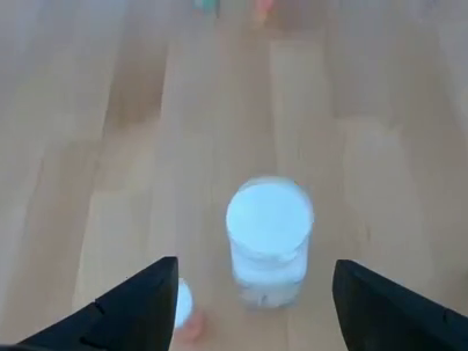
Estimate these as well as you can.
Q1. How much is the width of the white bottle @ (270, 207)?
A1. about 1.3 in

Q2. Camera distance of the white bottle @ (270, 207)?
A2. about 6.7 in

